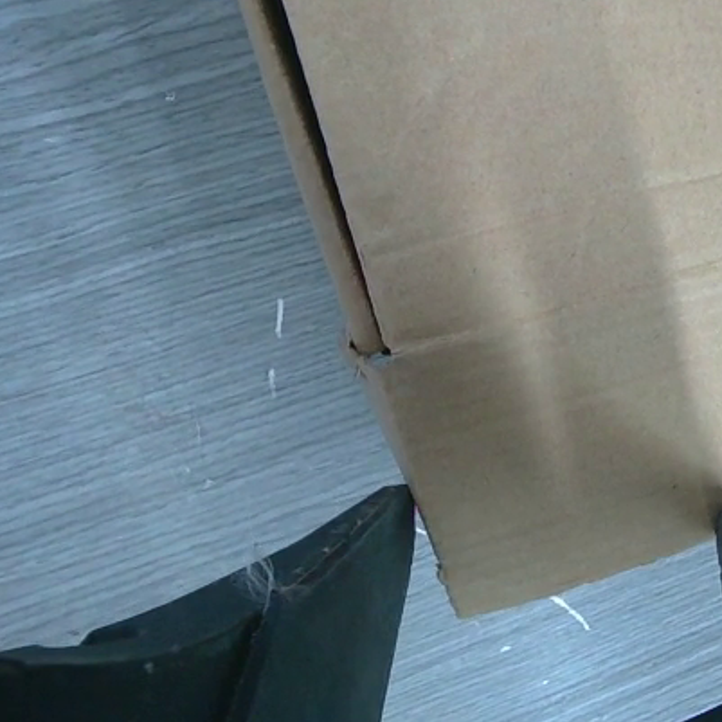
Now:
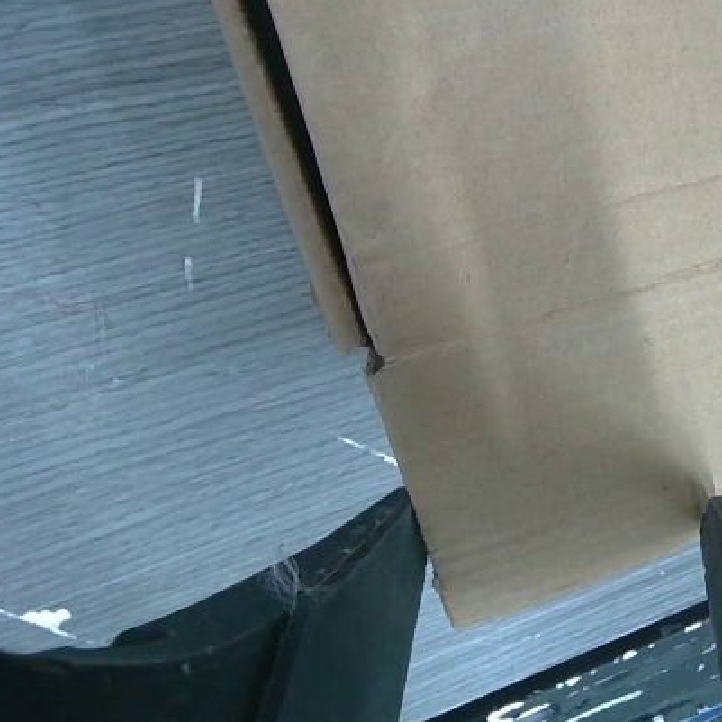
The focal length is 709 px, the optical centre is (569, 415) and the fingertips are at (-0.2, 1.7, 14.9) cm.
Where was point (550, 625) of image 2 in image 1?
[618, 706]
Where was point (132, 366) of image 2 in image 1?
[223, 468]
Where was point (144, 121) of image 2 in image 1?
[235, 256]
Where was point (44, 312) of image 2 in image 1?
[149, 423]
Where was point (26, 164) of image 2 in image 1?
[138, 298]
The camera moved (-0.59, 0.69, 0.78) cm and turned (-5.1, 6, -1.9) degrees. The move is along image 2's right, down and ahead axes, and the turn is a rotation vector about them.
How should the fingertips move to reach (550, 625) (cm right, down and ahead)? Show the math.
Match in image 1: (618, 706)
Lens distortion: small, but the point shifts too little to triangulate reliably
Depth by eye ≈ 27.5 cm
Right of the camera = (x - centre x) * depth / focal length = (550 - 569) * 27.5 / 709 = -0.7 cm
Down from the camera = (y - centre y) * depth / focal length = (625 - 415) * 27.5 / 709 = 8.1 cm
From the fingertips = (right, down, depth) - fingertips = (-0.7, 8.1, 27.5) - (-0.2, 1.7, 14.9) = (-0.5, 6.4, 12.6) cm
Between the fingers? no
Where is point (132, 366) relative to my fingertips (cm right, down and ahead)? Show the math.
Match in image 1: (223, 468)
Lens distortion: small
With the camera's turn undone = (223, 468) rotated by (5.1, -6, 1.9) degrees = (126, 393)
Parallax in y = 393 - 366 = 27 px
Pixels from centre = 393 - 415 = -22 px
Depth = (focal length * move down - pixels from centre * move ahead) / parallax = (709 * 0.69 - (-22) * 0.78) / 27 = (489.21 - (-17.16)) / 27 = 506.37 / 27 = 18.8 cm
Right of the camera ≈ -11.8 cm
Down from the camera ≈ -1.3 cm
From the fingertips = (right, down, depth) - fingertips = (-11.8, -1.3, 18.8) - (-0.2, 1.7, 14.9) = (-11.6, -3.0, 3.9) cm
Between the fingers? no
